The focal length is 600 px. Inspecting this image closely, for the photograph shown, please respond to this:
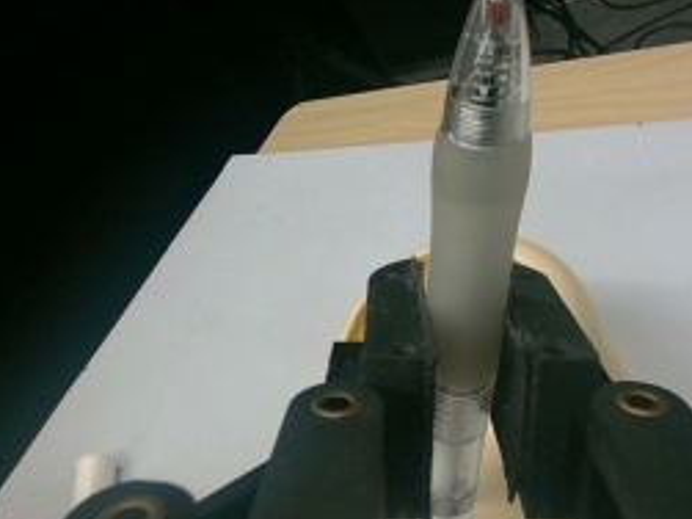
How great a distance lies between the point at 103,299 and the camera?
112.8 centimetres

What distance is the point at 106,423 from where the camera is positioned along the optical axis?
1.486 ft

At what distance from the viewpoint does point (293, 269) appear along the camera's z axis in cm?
44.2

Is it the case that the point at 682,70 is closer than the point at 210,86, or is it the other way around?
the point at 682,70

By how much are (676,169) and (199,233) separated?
0.396 m

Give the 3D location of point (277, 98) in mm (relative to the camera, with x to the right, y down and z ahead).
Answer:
(-164, -391, 1485)

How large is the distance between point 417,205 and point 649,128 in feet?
0.496

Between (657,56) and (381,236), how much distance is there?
8.82 inches

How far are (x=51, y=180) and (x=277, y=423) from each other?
0.927m

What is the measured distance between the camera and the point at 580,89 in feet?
1.361

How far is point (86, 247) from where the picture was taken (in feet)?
3.718

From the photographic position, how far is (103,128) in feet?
3.893

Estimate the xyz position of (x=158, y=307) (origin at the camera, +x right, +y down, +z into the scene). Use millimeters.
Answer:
(-155, 41, 514)

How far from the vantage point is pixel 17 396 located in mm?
1008

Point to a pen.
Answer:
(472, 222)

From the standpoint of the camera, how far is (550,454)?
0.249 ft

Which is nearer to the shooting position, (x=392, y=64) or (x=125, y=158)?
(x=125, y=158)

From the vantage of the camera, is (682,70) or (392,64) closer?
(682,70)
